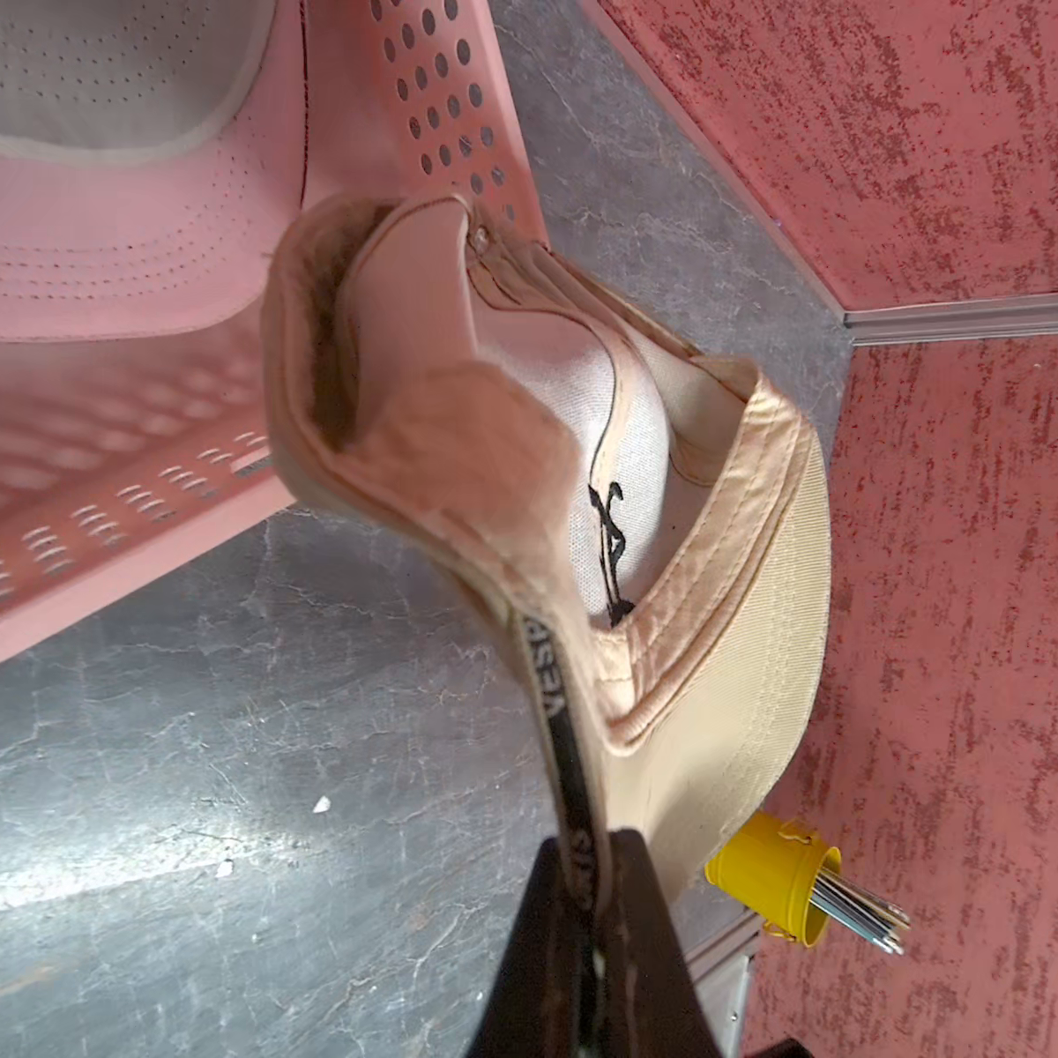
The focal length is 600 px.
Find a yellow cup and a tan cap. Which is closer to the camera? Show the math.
Yellow cup: at (770, 861), depth: about 61.6 cm
Tan cap: at (705, 714), depth: about 18.6 cm
Compare the depths: 18.6 < 61.6
Closer: tan cap
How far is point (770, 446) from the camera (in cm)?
20.9
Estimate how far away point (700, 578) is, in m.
0.191
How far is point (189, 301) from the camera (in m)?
0.231
